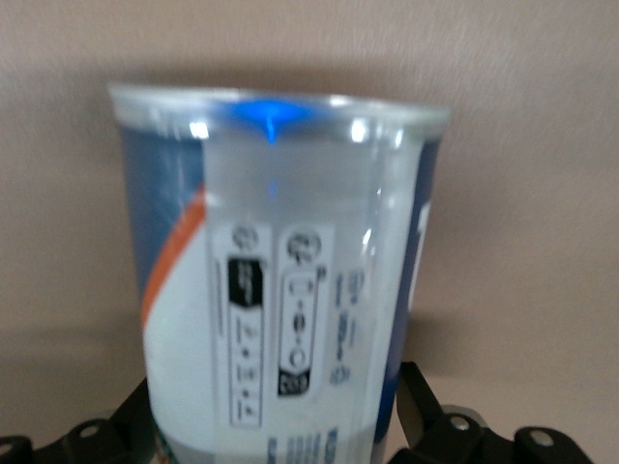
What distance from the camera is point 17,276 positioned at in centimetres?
14.2

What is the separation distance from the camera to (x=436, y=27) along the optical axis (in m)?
0.107

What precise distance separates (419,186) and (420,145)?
10 millimetres

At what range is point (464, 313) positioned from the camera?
0.141 m

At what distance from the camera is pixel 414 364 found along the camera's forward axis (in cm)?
14.3

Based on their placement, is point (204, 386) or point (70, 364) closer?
point (204, 386)

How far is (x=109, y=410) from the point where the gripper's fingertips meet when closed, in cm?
8.1

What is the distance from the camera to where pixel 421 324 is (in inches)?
5.67

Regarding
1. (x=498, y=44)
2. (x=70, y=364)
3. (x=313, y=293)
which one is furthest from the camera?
(x=70, y=364)

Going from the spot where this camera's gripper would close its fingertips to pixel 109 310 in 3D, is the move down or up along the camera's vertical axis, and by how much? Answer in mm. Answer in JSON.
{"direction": "up", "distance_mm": 29}

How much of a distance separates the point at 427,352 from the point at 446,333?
0.036 feet

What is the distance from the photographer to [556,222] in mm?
127

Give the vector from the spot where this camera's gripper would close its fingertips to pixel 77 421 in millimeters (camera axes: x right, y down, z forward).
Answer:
(-96, 26, 5)

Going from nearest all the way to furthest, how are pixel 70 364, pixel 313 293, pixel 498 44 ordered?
1. pixel 313 293
2. pixel 498 44
3. pixel 70 364

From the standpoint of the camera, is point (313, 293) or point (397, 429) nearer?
point (313, 293)

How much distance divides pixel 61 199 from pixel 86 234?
0.047ft

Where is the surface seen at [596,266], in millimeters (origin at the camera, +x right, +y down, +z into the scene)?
(102, 12, 132)

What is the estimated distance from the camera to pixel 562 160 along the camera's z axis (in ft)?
0.392

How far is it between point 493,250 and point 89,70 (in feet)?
0.477

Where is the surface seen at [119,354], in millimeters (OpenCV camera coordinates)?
(-80, 50, 154)

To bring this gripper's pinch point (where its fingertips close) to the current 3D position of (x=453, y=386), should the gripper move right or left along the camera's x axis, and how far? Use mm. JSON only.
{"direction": "right", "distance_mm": 69}

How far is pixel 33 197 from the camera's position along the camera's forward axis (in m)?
0.130

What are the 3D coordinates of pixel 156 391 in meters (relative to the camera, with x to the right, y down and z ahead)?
(-0.040, 0.041, 0.096)

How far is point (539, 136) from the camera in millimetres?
117

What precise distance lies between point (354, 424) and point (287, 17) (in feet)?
0.376

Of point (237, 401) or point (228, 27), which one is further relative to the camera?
point (228, 27)

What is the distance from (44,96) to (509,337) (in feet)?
0.605
